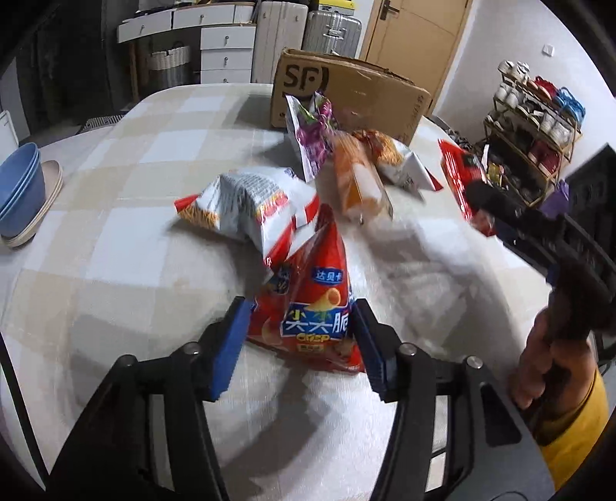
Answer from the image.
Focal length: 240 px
How far is the orange pack at (357,180) away from the spot at pixel (374,331)? -> The distance is about 15.0 centimetres.
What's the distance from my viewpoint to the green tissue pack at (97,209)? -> I can't find the green tissue pack in this picture.
Give a pixel on the checked tablecloth, and its distance along the optical axis in centimeters. -> (127,239), 17.9 centimetres
Locate a red crisp bag and estimate the distance from the camera (centimeters). -> (312,292), 11.5 centimetres
